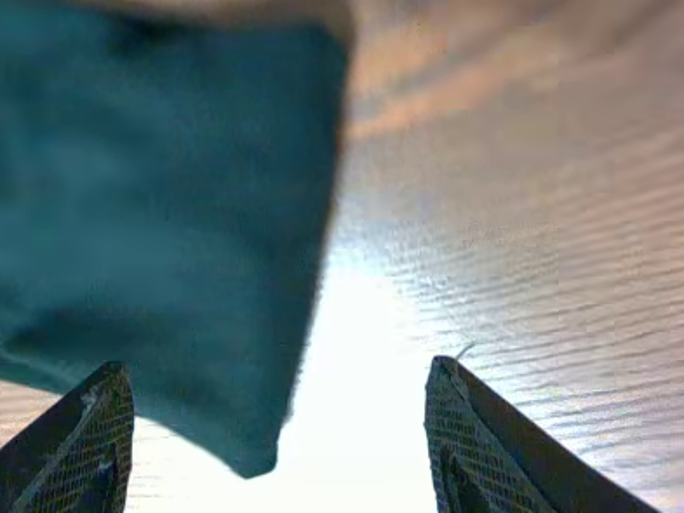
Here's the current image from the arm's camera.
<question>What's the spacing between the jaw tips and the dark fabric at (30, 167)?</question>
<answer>about 16.6 centimetres</answer>
